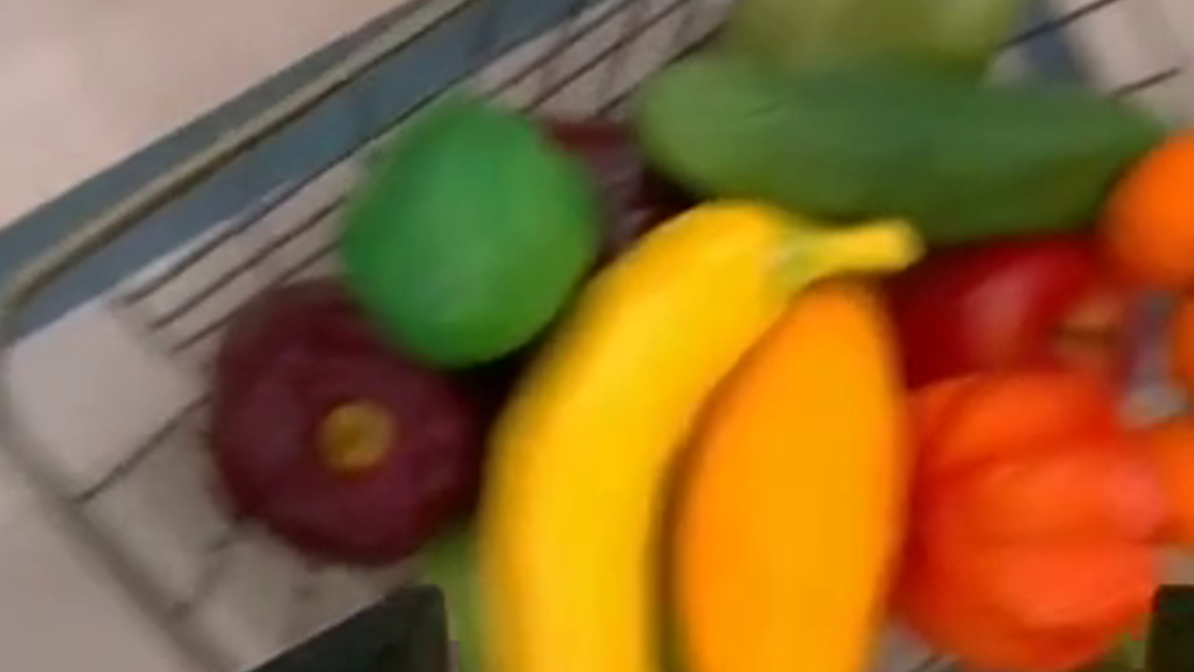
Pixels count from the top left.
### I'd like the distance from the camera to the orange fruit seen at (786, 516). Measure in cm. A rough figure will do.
Approximately 24 cm.

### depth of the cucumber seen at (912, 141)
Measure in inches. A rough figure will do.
Roughly 10 in.

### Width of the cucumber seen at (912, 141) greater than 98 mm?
No

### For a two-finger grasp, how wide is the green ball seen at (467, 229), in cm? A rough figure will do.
5 cm or so.

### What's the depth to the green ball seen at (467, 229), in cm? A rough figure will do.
It's 20 cm away.

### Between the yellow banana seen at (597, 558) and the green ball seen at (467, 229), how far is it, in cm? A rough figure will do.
Approximately 7 cm.

